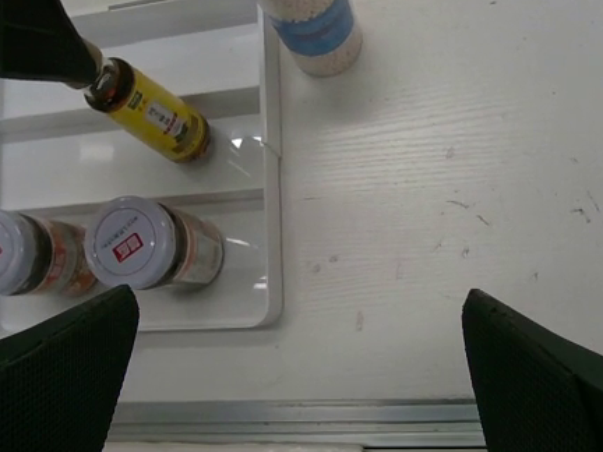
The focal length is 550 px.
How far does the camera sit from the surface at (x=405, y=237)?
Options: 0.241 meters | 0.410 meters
0.410 meters
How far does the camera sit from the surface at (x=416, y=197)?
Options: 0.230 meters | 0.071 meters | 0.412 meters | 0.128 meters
0.412 meters
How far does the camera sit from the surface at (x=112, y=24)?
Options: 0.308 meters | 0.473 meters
0.473 meters
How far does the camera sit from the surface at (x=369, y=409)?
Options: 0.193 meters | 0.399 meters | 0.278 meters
0.399 meters
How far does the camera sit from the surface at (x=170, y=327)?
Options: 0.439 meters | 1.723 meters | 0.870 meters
0.439 meters
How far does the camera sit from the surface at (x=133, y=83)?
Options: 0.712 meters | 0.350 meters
0.350 meters
